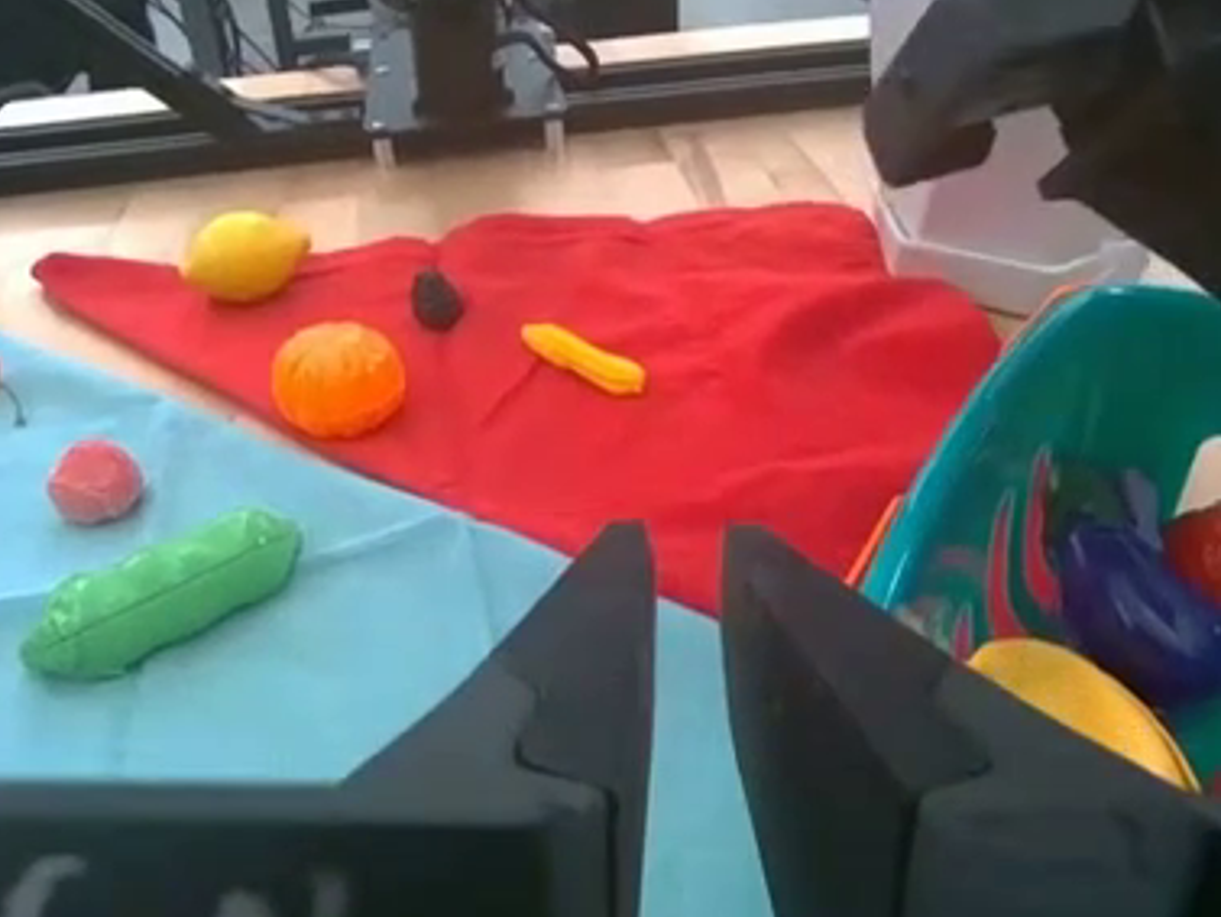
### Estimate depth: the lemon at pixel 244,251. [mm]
501 mm.

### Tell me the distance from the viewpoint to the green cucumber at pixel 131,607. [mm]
Maybe 326 mm.

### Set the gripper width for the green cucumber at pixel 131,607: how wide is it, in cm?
That'd be about 3.2 cm.

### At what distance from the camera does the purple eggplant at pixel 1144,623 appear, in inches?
11.1 in, roughly.

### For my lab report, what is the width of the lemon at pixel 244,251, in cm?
4.7 cm

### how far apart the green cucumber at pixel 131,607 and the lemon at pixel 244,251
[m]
Just about 0.224 m.

